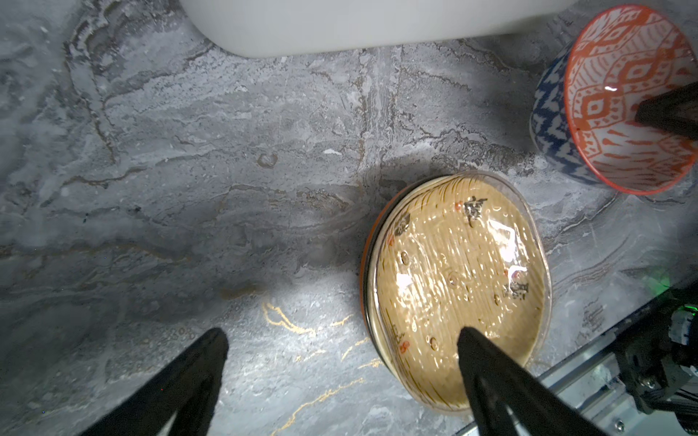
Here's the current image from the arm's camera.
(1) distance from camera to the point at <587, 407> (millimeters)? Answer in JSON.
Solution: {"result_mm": 240}
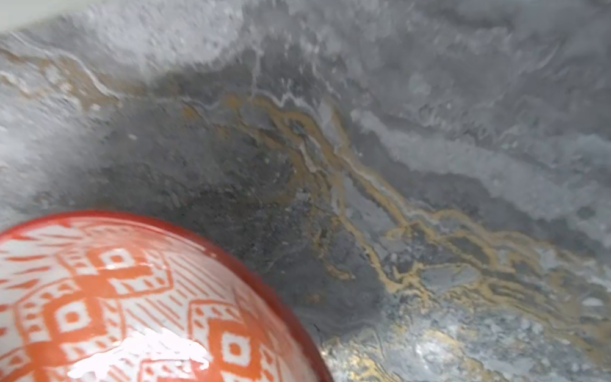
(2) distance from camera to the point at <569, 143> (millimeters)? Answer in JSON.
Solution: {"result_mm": 146}
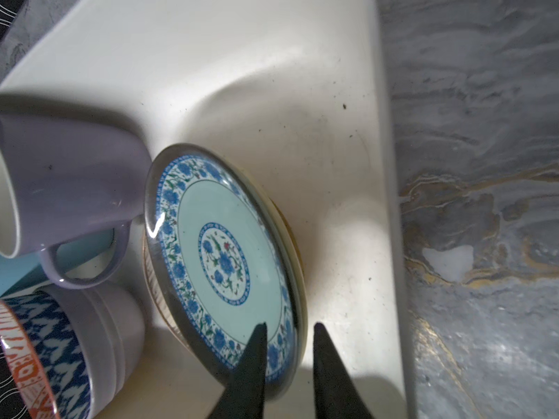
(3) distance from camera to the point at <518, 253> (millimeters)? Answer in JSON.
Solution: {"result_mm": 100}
